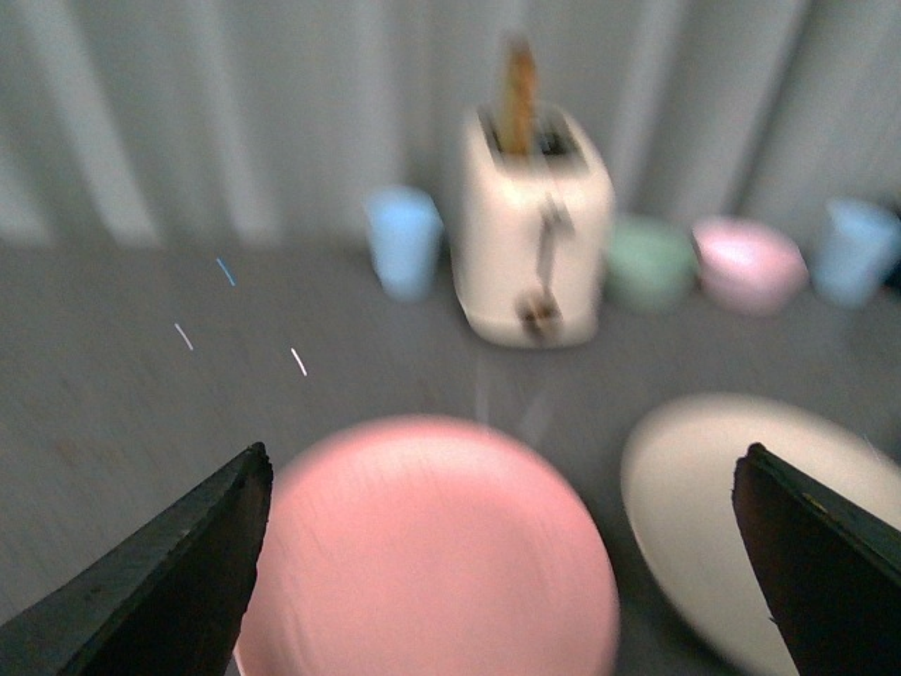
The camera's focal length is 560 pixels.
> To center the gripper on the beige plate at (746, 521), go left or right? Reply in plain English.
Looks like right.
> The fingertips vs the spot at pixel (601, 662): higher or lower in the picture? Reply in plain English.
The fingertips are higher in the picture.
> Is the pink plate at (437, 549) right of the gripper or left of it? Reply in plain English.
That's left.
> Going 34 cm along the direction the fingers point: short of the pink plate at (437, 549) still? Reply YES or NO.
NO.
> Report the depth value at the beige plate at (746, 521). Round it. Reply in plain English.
It's 10 cm away.
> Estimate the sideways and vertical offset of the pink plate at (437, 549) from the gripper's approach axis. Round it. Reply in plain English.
Move the gripper 2 cm left and 24 cm down.
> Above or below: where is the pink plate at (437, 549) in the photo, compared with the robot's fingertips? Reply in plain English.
In the photo, the pink plate at (437, 549) is below the robot's fingertips.
